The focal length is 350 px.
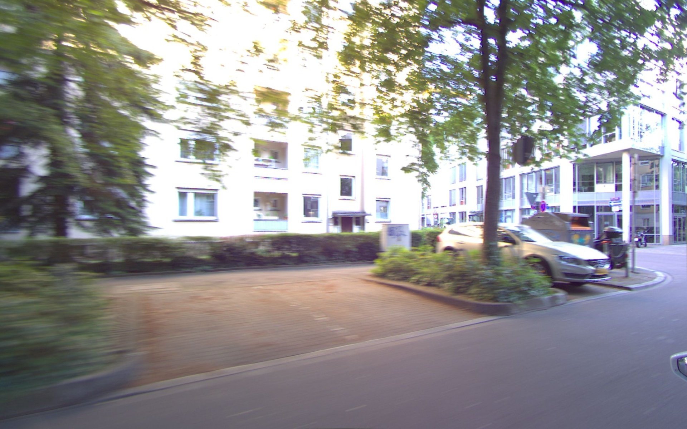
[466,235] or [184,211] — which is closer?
[466,235]

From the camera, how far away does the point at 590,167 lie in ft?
94.9

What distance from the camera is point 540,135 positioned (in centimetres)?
1016

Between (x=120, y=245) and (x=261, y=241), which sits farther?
(x=261, y=241)

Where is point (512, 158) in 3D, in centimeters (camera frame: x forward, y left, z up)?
(751, -355, 120)

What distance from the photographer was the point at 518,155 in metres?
7.33

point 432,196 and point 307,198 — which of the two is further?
point 432,196

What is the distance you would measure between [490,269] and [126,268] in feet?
29.4

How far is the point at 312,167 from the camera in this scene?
2097 centimetres

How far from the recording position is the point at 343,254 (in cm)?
1259

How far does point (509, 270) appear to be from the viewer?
7242 millimetres

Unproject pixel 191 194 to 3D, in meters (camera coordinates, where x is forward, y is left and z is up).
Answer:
(17.80, 7.83, 1.09)

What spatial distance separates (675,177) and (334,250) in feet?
104

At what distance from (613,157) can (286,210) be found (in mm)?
26411

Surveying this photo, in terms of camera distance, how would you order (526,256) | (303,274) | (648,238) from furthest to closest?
(648,238)
(303,274)
(526,256)

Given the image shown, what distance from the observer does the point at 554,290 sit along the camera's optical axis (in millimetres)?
6974

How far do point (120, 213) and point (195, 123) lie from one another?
6118 mm

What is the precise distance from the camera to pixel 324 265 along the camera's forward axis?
11.2 meters

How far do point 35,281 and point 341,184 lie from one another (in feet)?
66.4

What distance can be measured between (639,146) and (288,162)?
2498 cm

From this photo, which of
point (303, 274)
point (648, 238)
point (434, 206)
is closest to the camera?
point (303, 274)

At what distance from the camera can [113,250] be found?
9.37 meters

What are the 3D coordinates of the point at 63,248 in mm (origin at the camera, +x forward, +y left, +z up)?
(8676, 6961, -736)
